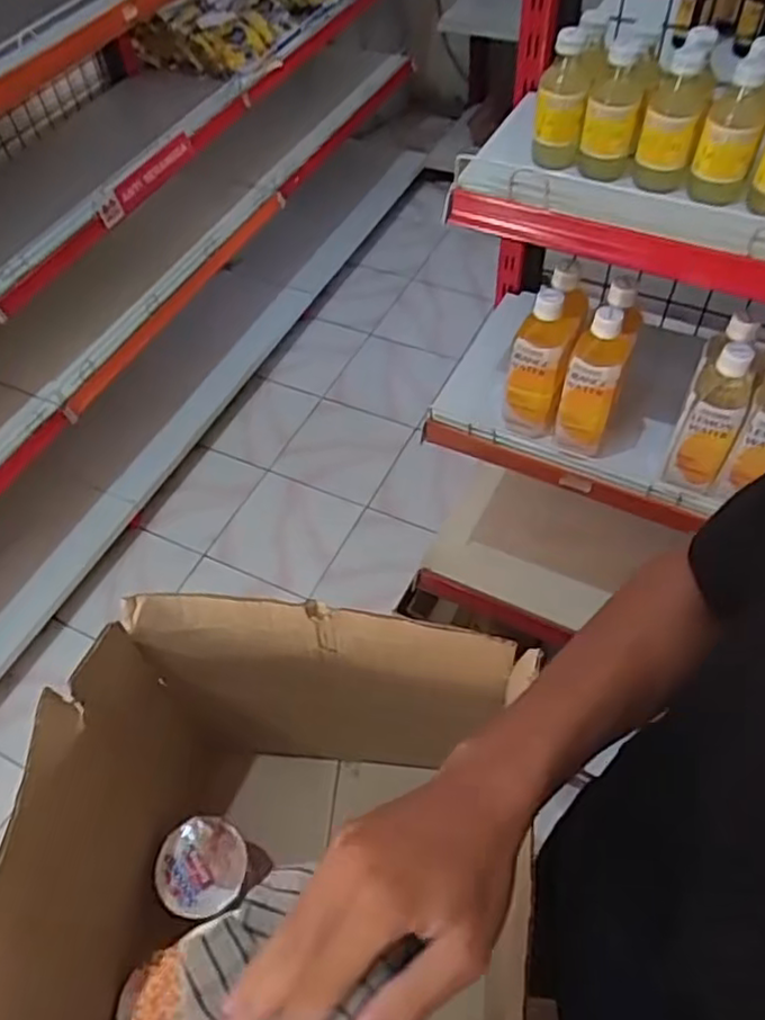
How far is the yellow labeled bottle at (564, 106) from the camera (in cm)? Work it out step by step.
Edges: (574, 26), (547, 168)
Real size ≈ 14.8 cm
Size in pixels = √((574 - 547)² + (168 - 26)²) = 145 px
Focal length ≈ 730 px
Distance from the camera = focal length × real size / size in pixels = 730 × 14.8 / 145 = 74.5 cm
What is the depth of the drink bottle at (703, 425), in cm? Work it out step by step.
Edges: (739, 341), (685, 488)
Real size ≈ 17.3 cm
Size in pixels = √((739 - 685)² + (488 - 341)²) = 157 px
Distance from the camera = focal length × real size / size in pixels = 730 × 17.3 / 157 = 80.4 cm
